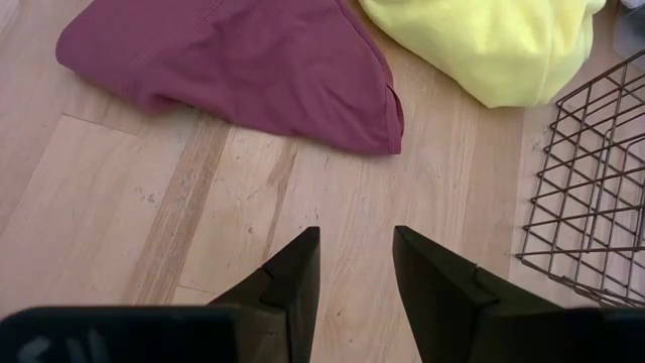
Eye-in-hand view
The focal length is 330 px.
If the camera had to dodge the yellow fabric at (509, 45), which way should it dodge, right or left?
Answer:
Left.
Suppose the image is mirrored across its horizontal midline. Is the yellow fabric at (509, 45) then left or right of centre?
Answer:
Right.
